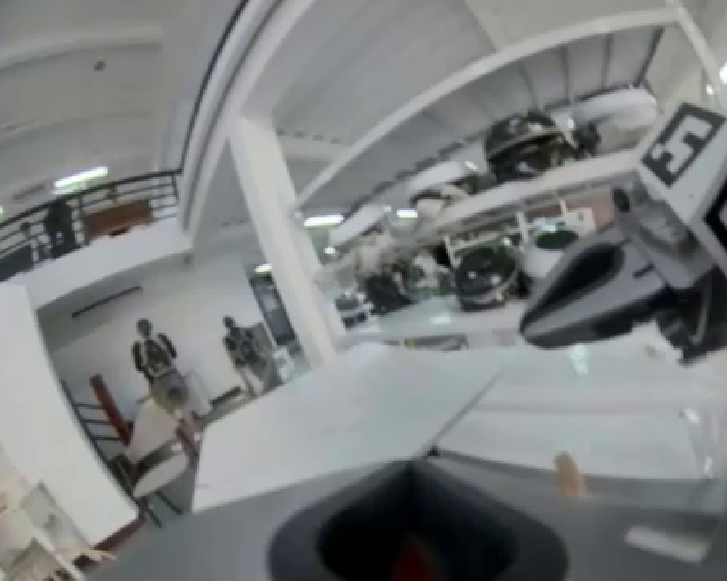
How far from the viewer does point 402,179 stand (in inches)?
59.47

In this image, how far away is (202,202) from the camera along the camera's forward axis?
234.6 centimetres

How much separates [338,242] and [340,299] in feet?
15.513

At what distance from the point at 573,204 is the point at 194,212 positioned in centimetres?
629.2

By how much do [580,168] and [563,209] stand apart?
17.046 ft

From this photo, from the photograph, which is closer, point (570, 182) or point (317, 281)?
point (570, 182)

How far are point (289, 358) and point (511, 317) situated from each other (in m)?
5.006

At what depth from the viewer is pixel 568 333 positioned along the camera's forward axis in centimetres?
12.4

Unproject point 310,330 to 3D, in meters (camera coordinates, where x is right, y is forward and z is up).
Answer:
(-0.327, 1.513, -0.242)

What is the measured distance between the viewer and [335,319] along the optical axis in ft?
5.338

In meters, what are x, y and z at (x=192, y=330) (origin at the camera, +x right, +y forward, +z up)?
(-2.867, 3.785, -0.563)

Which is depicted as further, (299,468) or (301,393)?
(301,393)

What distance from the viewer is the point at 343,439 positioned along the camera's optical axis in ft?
1.361

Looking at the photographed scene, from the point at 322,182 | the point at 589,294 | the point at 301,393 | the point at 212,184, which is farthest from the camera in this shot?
the point at 212,184

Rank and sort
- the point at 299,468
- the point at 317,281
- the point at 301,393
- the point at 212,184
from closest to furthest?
1. the point at 299,468
2. the point at 301,393
3. the point at 317,281
4. the point at 212,184

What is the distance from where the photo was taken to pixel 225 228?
3.703 m

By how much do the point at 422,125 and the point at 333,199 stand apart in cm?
75.3

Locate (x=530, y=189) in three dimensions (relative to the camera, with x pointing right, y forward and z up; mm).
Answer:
(475, 618, 320)

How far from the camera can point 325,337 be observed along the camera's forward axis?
5.110 feet

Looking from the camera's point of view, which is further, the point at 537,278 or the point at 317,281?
the point at 317,281

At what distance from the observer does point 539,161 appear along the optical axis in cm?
57.0

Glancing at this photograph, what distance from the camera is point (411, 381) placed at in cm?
54.5

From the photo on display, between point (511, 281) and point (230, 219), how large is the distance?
3907 mm
